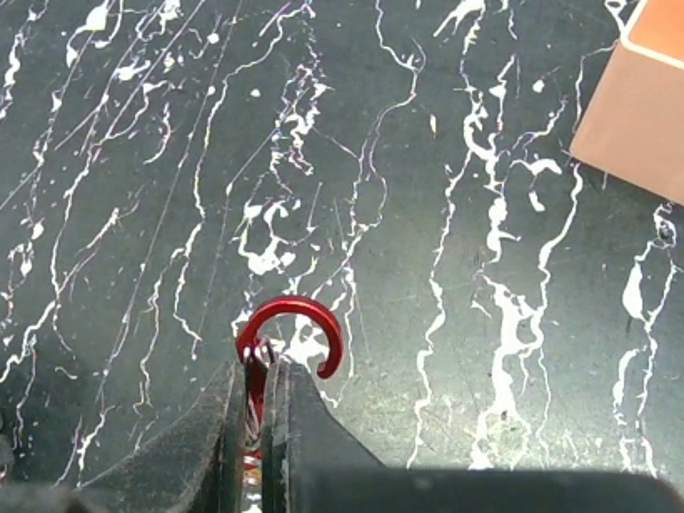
* **the surface at (391, 462) z distance from camera:** 303 mm
* **range to the surface at (471, 284):** 329 mm
* **the surface at (102, 371) depth:** 329 mm
* **measured depth of the surface at (14, 266):** 355 mm
* **distance camera to the surface at (621, 67):** 277 mm
* **the surface at (461, 348) depth value:** 318 mm
* **the surface at (502, 345) distance to camera:** 317 mm
